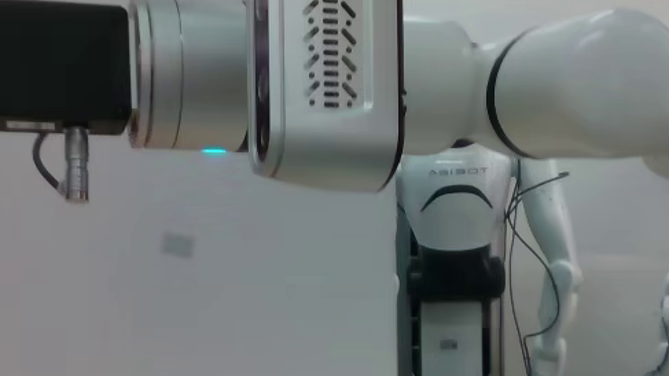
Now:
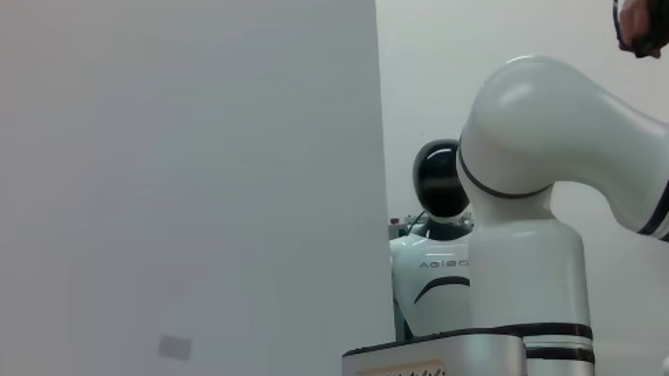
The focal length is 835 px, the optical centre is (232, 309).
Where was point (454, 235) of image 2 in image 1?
[465, 143]
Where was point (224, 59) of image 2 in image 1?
out of view
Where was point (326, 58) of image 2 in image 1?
out of view
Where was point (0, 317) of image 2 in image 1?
[7, 212]
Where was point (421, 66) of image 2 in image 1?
out of view
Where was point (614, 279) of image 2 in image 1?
[624, 192]
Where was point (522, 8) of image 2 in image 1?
out of view
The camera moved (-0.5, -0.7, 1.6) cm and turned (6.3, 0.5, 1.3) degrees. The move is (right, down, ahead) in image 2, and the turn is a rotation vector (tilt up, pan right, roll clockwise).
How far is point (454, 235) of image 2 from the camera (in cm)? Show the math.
Match in image 1: (465, 143)
Lens distortion: small
Corrected for the turn = (465, 143) rotated by (-6.3, -0.5, -1.3) degrees = (451, 232)
Shift in x = 451 - 454 = -3 px, too small to triangulate
Estimated depth ~ 214.9 cm
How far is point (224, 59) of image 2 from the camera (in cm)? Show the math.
Match in image 1: out of view, so can't triangulate
Estimated depth ~ 74.4 cm
